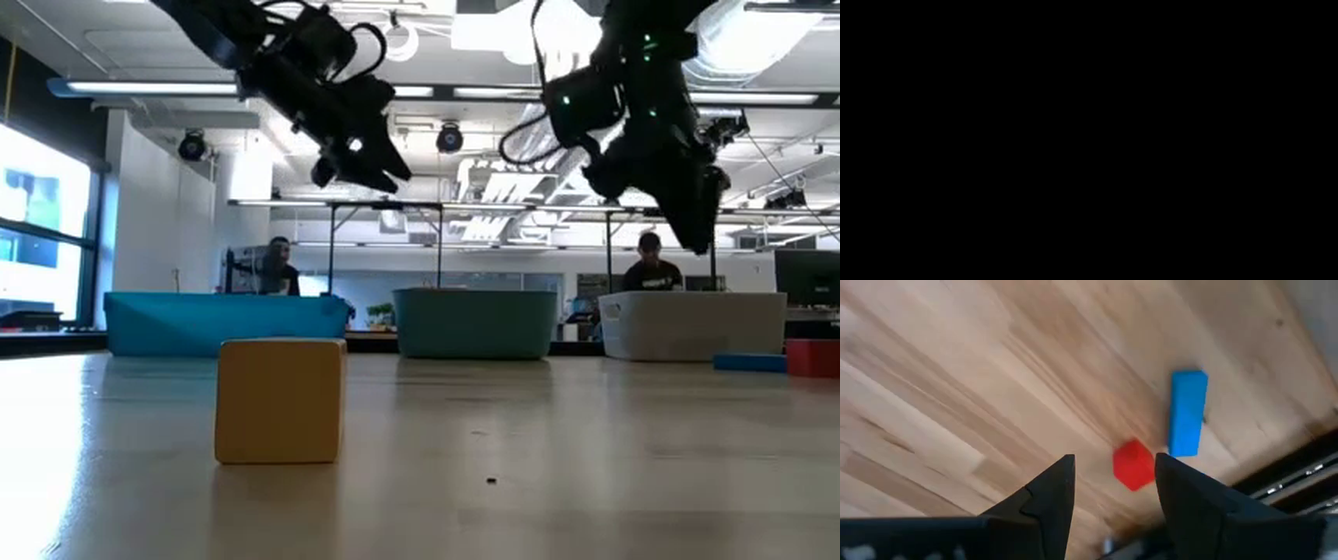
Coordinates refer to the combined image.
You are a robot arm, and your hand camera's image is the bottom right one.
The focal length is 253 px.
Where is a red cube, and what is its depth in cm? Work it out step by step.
Position in the image: (1133, 464)
Opposite edges: (1118, 448), (1150, 483)
Apparent size = √((1150 - 1118)² + (483 - 448)²) = 47 px
Real size ≈ 4.3 cm
Depth = focal length · real size / apparent size = 253 · 4.3 / 47 = 23.1 cm
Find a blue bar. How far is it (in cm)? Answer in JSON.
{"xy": [1188, 412], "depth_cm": 20.8}
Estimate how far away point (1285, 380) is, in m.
0.207
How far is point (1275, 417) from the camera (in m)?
0.224
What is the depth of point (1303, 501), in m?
0.246
